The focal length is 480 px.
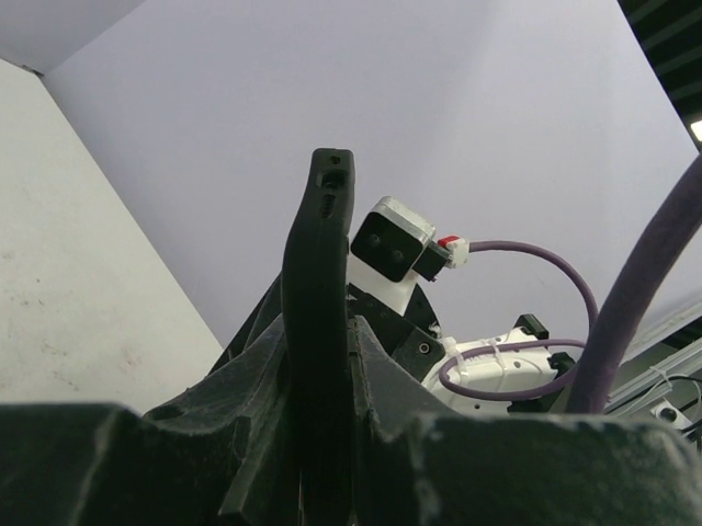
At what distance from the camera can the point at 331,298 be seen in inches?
3.33

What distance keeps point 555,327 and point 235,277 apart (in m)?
0.60

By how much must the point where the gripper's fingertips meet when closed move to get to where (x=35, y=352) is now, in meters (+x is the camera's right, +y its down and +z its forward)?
(-0.275, 0.062, 0.267)

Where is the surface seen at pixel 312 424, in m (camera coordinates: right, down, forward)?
(-0.008, 0.031, 0.091)

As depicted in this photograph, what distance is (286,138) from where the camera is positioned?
0.83 m

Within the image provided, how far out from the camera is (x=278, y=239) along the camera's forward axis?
2.763 ft

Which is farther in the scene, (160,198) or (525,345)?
(160,198)

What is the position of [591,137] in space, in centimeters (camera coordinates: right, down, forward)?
(43.0, -22.4, 85.4)

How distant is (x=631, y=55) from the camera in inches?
33.44

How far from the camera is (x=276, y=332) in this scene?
0.12 metres

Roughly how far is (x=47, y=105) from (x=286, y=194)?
1.314ft

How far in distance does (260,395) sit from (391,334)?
212mm

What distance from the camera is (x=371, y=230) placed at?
0.988 feet

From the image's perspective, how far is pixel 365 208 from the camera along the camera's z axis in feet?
2.78

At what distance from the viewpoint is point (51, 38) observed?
771mm

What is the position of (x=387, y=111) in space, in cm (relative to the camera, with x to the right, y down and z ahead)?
(6.4, -26.6, 83.7)

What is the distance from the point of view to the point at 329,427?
9.1 cm

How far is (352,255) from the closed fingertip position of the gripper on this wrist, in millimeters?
161

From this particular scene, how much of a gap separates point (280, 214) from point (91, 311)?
1.257 feet

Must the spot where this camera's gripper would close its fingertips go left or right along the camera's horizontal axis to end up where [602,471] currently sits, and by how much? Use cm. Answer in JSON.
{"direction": "right", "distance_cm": 2.5}

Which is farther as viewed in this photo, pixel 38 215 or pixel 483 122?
pixel 483 122

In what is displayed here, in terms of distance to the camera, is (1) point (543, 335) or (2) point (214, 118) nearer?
(1) point (543, 335)

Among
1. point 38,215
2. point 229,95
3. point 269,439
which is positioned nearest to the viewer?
point 269,439

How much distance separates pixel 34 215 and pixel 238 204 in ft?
1.14

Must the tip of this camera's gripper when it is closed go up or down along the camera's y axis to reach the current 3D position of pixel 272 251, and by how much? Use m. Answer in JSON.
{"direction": "up", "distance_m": 0.039}

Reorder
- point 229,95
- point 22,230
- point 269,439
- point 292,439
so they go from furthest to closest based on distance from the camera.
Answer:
point 229,95 → point 22,230 → point 292,439 → point 269,439

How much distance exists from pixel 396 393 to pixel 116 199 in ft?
2.61
